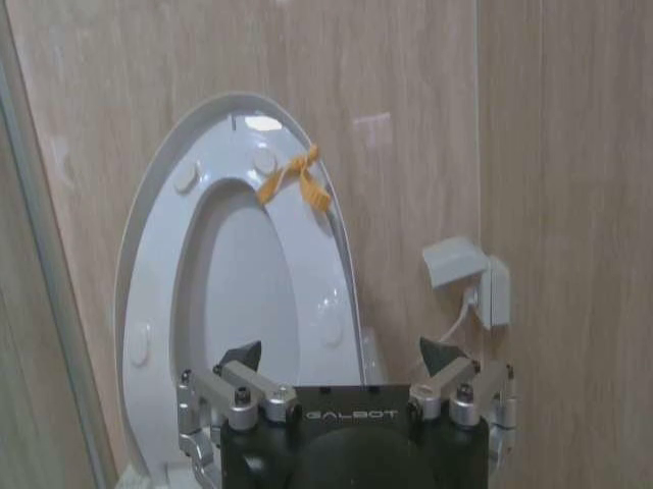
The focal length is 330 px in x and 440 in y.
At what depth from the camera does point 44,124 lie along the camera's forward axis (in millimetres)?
819

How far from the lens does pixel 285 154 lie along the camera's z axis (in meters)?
0.493

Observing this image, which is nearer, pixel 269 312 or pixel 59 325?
pixel 269 312

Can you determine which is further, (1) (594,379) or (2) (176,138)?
(2) (176,138)

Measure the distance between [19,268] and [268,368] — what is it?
70.4 cm

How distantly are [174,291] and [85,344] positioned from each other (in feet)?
2.020

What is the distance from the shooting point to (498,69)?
63.3 centimetres

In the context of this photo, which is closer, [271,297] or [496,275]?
[271,297]

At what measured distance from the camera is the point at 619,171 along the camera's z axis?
37.2 cm

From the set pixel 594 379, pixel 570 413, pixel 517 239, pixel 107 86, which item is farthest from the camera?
pixel 107 86

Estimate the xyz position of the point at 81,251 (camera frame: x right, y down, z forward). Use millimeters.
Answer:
(-658, 5, 868)

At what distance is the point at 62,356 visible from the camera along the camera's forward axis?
34.34 inches

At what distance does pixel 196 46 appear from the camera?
0.762 meters

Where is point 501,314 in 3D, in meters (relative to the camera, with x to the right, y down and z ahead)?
(0.345, 0.098, 0.651)

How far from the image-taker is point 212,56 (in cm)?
76.0

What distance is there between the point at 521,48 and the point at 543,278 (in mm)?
292

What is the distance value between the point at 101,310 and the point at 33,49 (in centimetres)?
50.6

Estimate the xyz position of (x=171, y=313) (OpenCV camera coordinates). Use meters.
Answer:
(-0.239, 0.074, 0.501)

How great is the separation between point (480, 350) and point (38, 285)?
3.669ft

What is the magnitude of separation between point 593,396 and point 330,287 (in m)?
0.373

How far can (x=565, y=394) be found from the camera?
498mm

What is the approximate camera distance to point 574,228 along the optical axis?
44.8 cm

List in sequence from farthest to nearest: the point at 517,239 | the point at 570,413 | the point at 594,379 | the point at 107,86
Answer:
the point at 107,86
the point at 517,239
the point at 570,413
the point at 594,379
